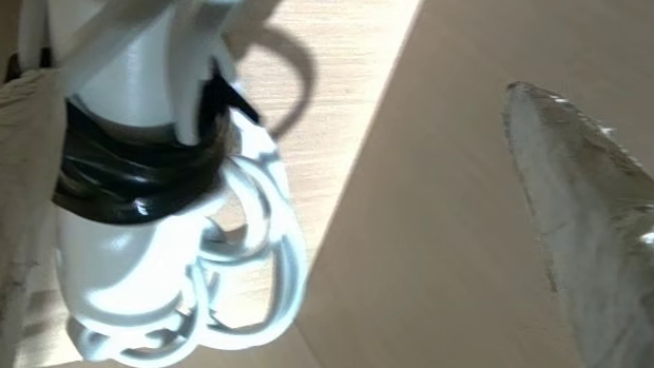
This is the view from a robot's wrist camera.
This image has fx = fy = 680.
Q1. What's the spatial distance between the surface at (376,240) and the surface at (300,55)? In m, please.
A1. ~0.094 m

Q2. Range to the surface at (408,131)? In m, please.
A2. ~0.276 m

Q3. From where this photo was taken, how far away is the surface at (376,240)? In m, please.
A3. ~0.302 m

Q4. Depth of the surface at (139,174) from the viewer? In m, please.
A4. ~0.145 m

